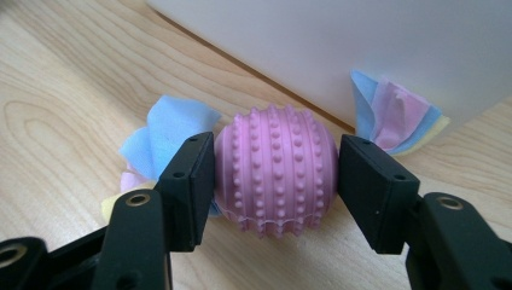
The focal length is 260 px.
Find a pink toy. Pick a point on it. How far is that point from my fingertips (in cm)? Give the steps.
Where the fingertips would meet: at (276, 160), depth ≈ 11.2 cm
Pink toy: at (275, 152), depth ≈ 9.1 cm
Ahead = object depth - fingertip depth = 9.1 - 11.2 = -2.1 cm
Right of the fingertips ≈ -0.2 cm
Down from the fingertips ≈ -0.4 cm
Straight-line distance = √(ahead² + right² + down²) = √((-2.1)² + (-0.2)² + (-0.4)²) = 2.1 cm
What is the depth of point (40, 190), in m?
0.143
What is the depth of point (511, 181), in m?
0.154
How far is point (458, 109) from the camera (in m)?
0.110
